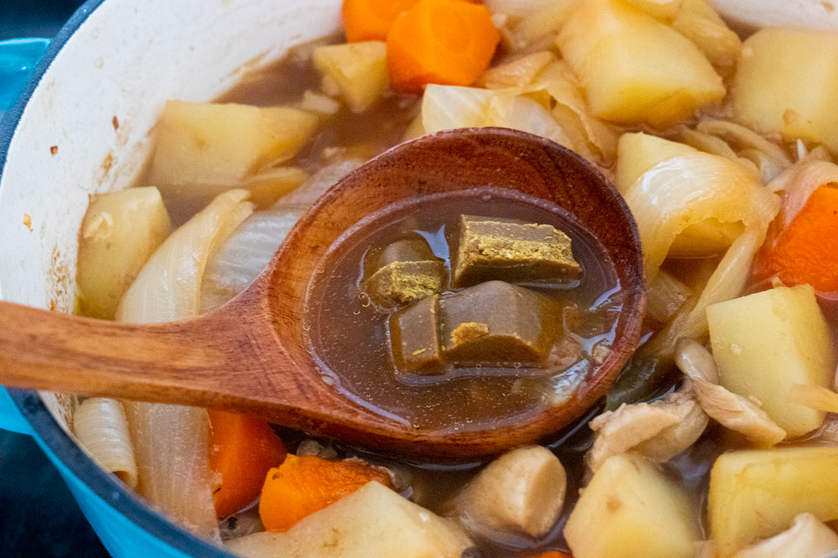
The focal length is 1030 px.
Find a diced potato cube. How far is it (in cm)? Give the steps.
Position in the image: (223, 142)
Endpoints: (151, 157), (318, 124)
Size in the image = sqrt((318 - 151)^2 + (157 - 124)^2) = 170 px
True size: about 4.8 cm
Depth = focal length * true size / size in the image = 1030 * 4.8 / 170 = 29.1 cm
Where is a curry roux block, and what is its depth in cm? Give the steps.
Position in the image: (510, 252)
Endpoints: (457, 248), (572, 257)
Size in the image = sqrt((572 - 457)^2 + (257 - 248)^2) = 115 px
True size: about 2.8 cm
Depth = focal length * true size / size in the image = 1030 * 2.8 / 115 = 25.1 cm
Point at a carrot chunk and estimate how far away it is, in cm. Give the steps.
Position in the image: (311, 487)
Endpoints: (259, 506), (381, 468)
Size in the image = sqrt((381 - 259)^2 + (506 - 468)^2) = 128 px
True size: about 2.8 cm
Depth = focal length * true size / size in the image = 1030 * 2.8 / 128 = 22.5 cm
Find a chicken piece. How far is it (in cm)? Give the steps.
Position in the image: (515, 494)
Endpoints: (457, 517), (565, 473)
Size in the image = sqrt((565 - 457)^2 + (517 - 473)^2) = 117 px
True size: about 2.6 cm
Depth = focal length * true size / size in the image = 1030 * 2.6 / 117 = 22.9 cm
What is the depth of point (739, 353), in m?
0.239
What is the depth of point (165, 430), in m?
0.233
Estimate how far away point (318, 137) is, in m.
0.307
